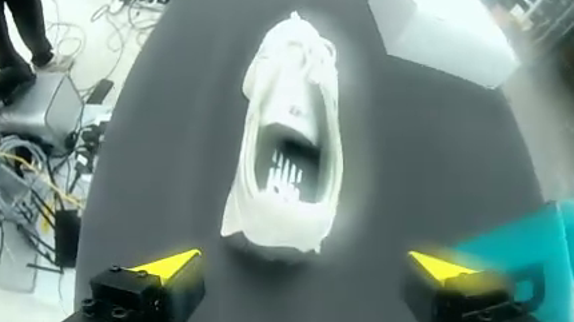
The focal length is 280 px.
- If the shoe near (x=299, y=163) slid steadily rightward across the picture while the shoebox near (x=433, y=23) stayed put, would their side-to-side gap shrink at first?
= yes
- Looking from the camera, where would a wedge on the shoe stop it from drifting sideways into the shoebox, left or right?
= right
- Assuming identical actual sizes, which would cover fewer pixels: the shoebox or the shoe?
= the shoebox
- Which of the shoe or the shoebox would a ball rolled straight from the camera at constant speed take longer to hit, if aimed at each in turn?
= the shoebox
